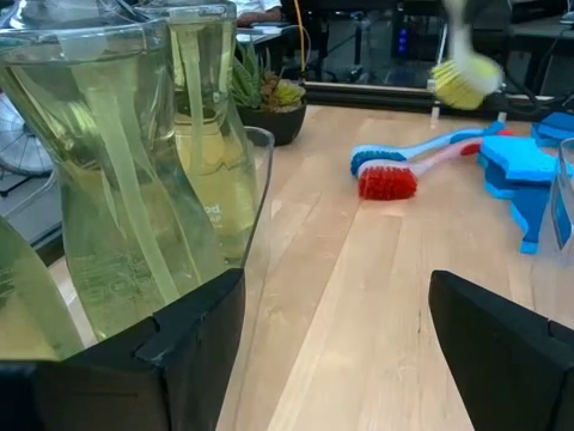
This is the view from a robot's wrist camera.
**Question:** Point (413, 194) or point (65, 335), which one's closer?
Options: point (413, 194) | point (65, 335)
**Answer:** point (65, 335)

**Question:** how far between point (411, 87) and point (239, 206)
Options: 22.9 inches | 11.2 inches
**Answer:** 22.9 inches

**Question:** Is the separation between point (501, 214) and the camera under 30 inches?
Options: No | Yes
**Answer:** Yes

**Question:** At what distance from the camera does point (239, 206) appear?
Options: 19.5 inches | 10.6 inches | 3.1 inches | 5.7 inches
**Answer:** 10.6 inches

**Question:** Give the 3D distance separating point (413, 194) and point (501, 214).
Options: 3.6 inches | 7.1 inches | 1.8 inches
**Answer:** 3.6 inches

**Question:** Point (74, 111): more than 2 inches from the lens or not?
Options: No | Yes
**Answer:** Yes

